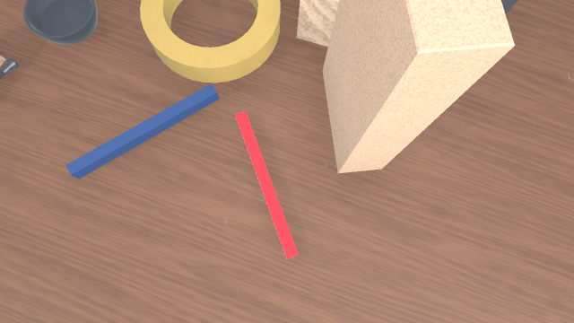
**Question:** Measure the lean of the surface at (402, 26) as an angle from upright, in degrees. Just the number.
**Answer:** 0

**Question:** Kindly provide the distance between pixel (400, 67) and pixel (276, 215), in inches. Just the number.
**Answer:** 6.4

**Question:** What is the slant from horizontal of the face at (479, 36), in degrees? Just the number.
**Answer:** 0

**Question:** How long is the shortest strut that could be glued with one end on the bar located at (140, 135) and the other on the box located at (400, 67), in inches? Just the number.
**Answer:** 3.4

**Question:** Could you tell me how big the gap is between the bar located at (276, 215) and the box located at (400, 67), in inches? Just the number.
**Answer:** 2.0

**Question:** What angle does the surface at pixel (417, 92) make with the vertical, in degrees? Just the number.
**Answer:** 0

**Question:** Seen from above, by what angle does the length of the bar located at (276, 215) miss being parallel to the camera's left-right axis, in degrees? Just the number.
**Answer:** 70

